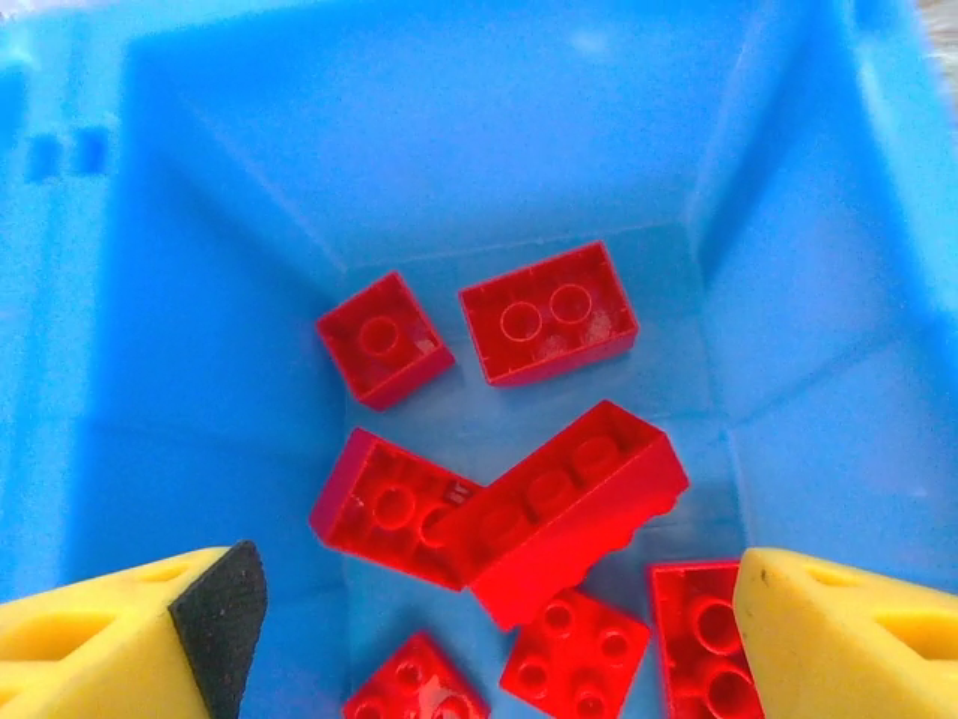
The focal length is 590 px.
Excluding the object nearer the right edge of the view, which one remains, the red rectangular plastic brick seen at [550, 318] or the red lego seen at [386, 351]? the red lego
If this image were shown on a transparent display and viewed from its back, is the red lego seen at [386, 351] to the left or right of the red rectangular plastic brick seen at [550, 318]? right
